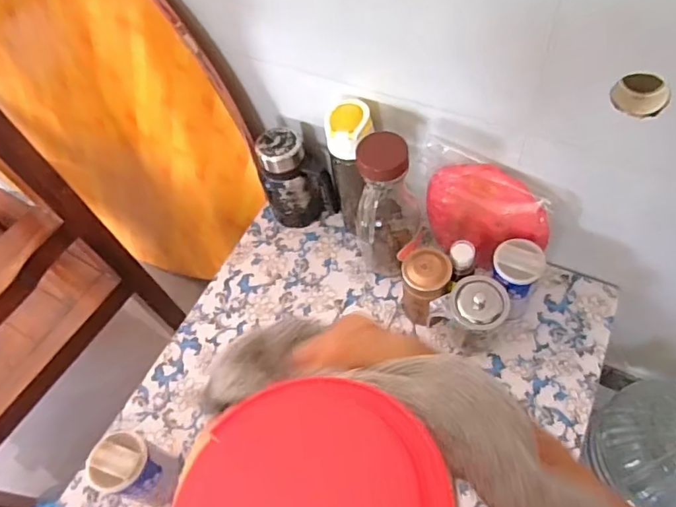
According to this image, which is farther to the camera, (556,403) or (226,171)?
(226,171)

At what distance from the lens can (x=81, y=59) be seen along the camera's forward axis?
2.858 feet

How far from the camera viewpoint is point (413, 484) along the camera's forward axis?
0.172 meters

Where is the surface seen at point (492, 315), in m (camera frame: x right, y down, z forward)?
(0.197, 0.079, 0.668)

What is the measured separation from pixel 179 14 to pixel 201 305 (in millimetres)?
420

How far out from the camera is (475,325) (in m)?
0.674

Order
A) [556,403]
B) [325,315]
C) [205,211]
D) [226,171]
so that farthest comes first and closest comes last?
[205,211], [226,171], [325,315], [556,403]

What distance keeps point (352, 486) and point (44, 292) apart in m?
1.025

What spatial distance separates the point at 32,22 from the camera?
86.9 centimetres

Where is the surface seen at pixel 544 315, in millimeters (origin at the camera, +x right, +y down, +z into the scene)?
(301, 91, 758)

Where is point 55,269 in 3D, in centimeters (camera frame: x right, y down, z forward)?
(-56.2, 3.2, 109.9)

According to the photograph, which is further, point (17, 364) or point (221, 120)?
point (17, 364)

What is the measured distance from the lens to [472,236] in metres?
0.766

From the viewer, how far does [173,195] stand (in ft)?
3.594

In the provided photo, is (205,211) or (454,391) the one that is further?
(205,211)

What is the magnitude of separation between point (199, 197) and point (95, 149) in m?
0.276

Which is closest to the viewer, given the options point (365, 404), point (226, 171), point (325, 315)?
point (365, 404)

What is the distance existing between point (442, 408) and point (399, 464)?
37 mm

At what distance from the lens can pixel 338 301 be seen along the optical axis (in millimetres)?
815

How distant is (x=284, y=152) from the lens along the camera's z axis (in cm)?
77.6

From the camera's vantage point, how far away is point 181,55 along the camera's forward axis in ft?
2.410

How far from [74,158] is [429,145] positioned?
0.876 metres

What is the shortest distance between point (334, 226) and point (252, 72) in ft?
0.885
